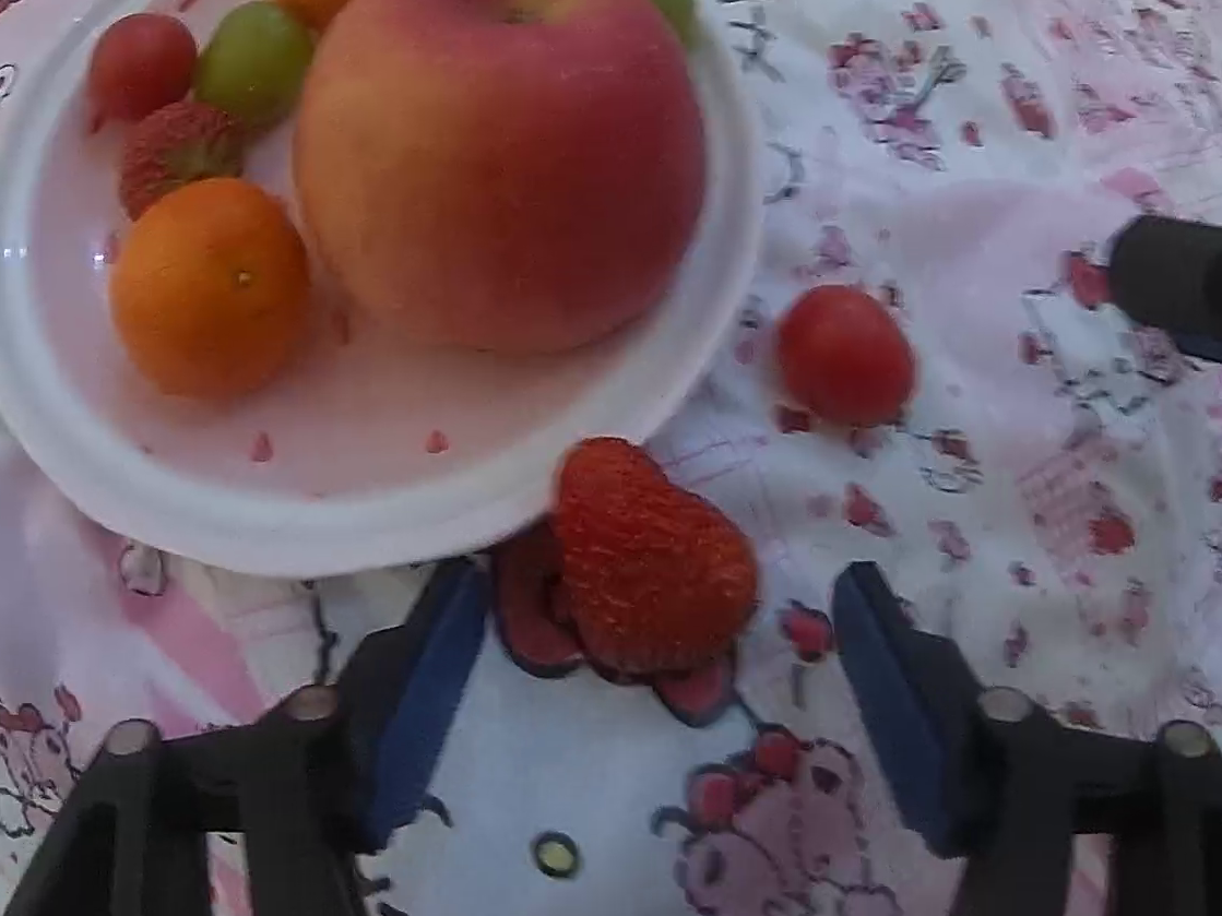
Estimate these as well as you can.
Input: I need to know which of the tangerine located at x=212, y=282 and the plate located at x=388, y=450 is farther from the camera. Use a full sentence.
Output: Between the plate located at x=388, y=450 and the tangerine located at x=212, y=282, the one that lies farther from the camera is the plate.
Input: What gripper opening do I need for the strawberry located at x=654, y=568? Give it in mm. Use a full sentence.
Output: Side to side, the width of the strawberry located at x=654, y=568 is about 32 mm.
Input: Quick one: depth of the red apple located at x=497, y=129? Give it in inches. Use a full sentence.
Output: The red apple located at x=497, y=129 has a depth from the camera of 3.5 in.
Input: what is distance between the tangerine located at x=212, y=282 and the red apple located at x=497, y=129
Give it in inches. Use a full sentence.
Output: The straight-line distance between the tangerine located at x=212, y=282 and the red apple located at x=497, y=129 is 2.4 in.
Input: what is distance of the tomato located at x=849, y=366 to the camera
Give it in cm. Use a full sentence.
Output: The camera sees the tomato located at x=849, y=366 at a depth of 14.2 cm.
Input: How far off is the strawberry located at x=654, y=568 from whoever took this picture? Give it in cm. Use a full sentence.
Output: The camera sees the strawberry located at x=654, y=568 at a depth of 10.6 cm.
